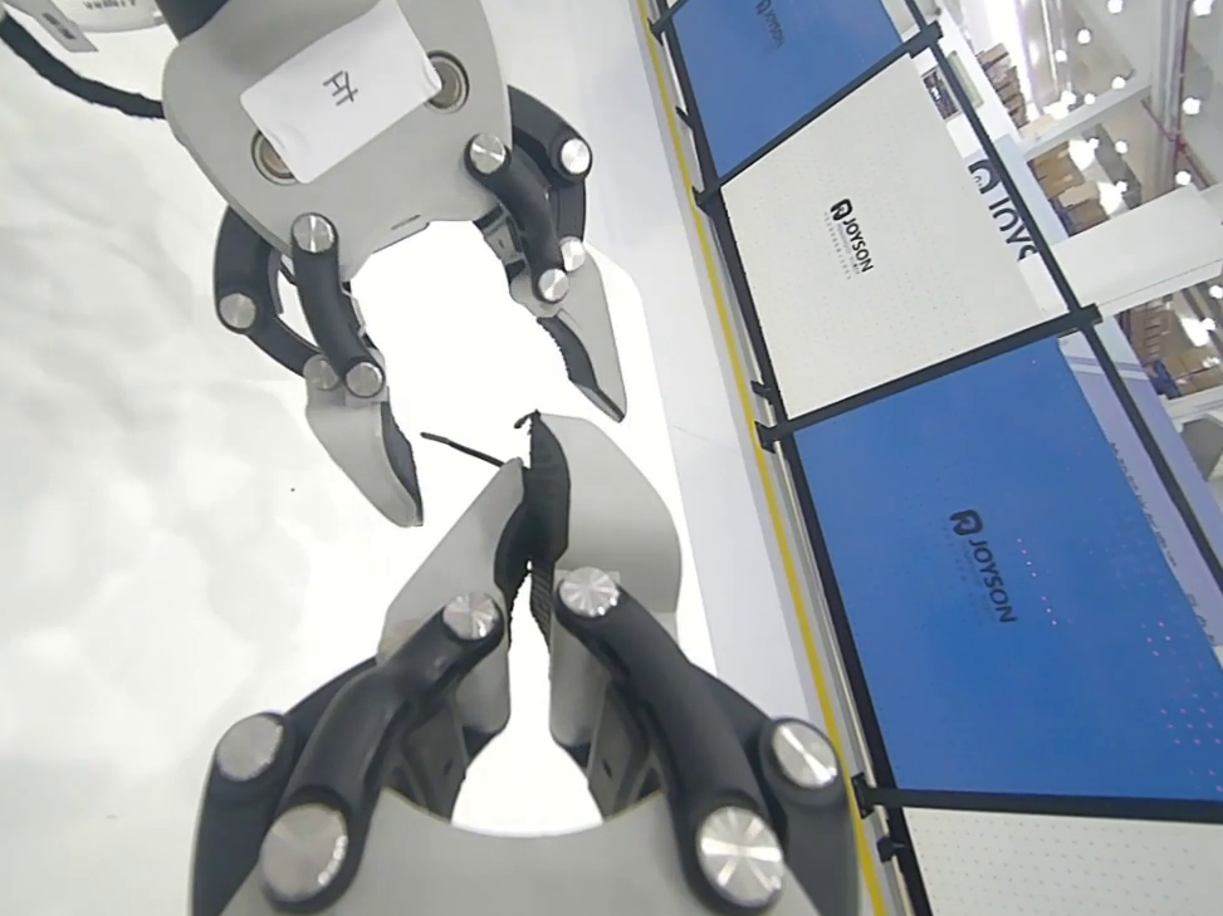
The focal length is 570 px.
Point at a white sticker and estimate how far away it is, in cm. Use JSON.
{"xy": [366, 74], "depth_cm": 11.8}
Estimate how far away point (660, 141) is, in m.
2.746
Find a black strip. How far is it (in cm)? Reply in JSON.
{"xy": [1070, 323], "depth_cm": 186.9}
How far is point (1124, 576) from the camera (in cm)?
170.8
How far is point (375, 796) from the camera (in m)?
0.064
